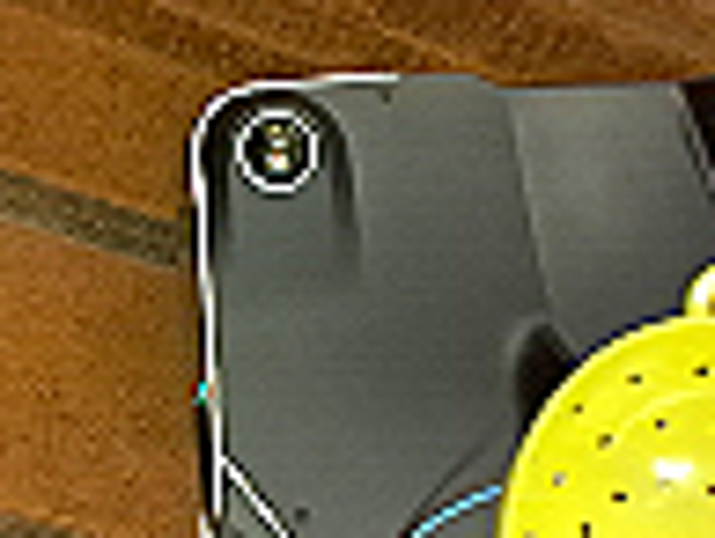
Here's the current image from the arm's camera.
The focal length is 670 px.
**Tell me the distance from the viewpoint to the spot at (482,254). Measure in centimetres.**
Depth: 45cm.

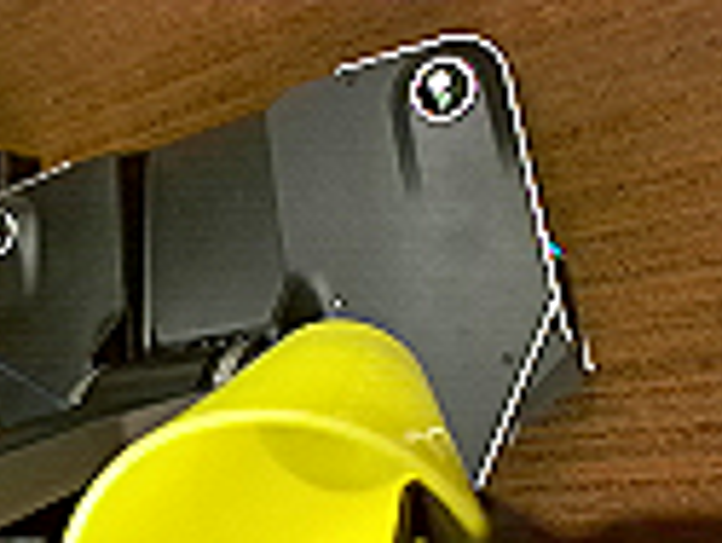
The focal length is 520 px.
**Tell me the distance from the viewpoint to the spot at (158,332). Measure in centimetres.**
Depth: 57cm.

